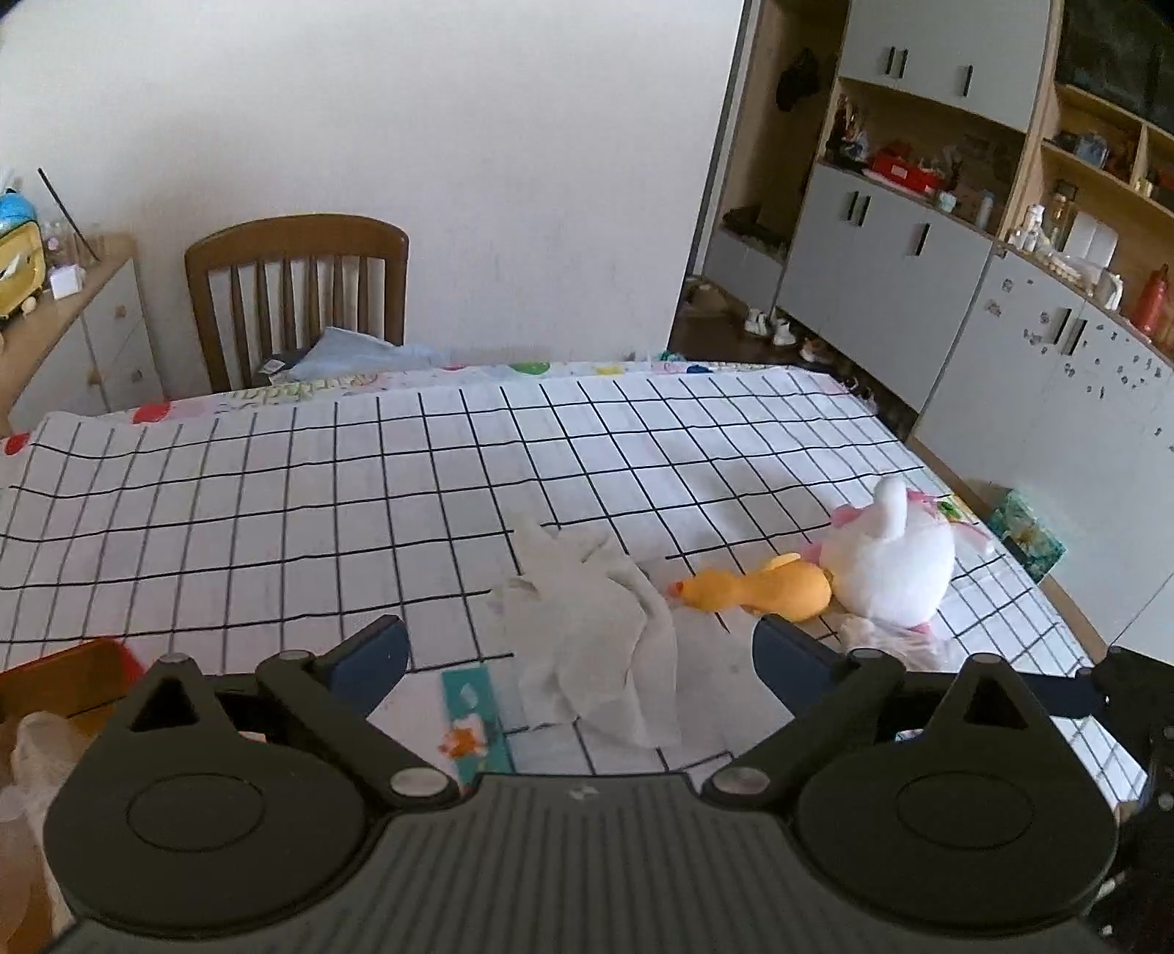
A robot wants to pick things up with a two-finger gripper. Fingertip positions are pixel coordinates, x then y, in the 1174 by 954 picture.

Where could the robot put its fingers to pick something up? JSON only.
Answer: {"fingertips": [[546, 647], [681, 633]]}

